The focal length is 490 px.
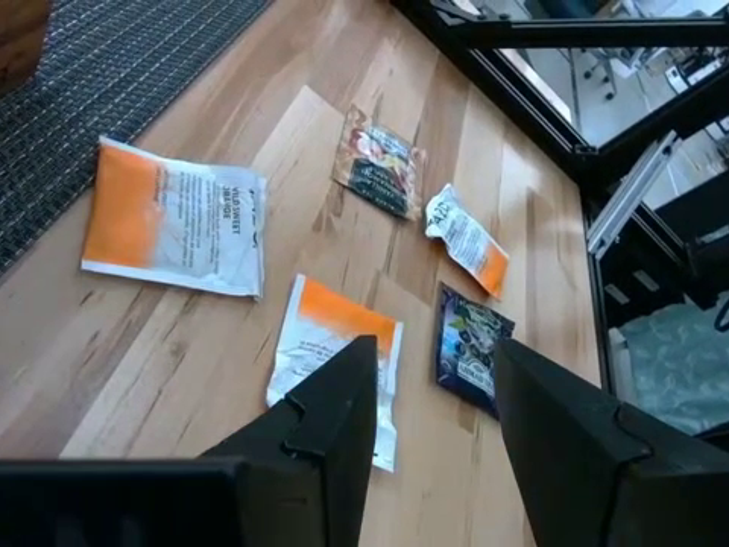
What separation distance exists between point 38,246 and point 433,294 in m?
0.201

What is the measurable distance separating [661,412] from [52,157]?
2.462 meters

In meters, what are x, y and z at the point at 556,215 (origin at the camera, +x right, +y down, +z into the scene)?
(0.192, -0.059, 0.479)

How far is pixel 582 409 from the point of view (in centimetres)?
7.0

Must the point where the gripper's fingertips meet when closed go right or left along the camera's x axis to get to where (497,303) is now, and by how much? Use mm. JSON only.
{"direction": "right", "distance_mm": 76}

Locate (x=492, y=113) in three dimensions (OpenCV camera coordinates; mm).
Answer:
(132, -164, 496)

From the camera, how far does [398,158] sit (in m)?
0.346

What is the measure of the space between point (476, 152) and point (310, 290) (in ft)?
0.823

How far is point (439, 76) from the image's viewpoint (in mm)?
456

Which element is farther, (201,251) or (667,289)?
(667,289)

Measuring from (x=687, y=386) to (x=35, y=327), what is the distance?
8.084ft

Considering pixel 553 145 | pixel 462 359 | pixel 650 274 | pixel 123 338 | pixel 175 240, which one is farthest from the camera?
pixel 650 274

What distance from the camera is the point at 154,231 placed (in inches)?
8.18

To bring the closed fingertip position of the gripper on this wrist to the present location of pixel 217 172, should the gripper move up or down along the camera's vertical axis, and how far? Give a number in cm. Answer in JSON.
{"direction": "up", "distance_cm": 6.8}

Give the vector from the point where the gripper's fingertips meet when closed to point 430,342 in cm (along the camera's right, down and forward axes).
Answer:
(2.0, 2.0, 17.5)

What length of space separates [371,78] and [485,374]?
0.777ft

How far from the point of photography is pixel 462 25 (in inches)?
18.37

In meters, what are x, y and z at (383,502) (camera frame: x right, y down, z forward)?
(0.009, 0.102, 0.217)

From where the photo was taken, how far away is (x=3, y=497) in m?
0.037

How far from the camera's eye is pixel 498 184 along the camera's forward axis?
429 mm

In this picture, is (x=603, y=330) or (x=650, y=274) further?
(x=650, y=274)

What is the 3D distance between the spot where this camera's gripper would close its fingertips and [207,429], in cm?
11.7

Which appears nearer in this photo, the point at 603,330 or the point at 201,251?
the point at 201,251

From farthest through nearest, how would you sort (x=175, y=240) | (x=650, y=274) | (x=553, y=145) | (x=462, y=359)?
(x=650, y=274) > (x=553, y=145) > (x=462, y=359) > (x=175, y=240)

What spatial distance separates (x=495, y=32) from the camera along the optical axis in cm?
46.3

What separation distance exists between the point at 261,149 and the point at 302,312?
0.316 ft

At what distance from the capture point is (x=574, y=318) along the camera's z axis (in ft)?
1.337
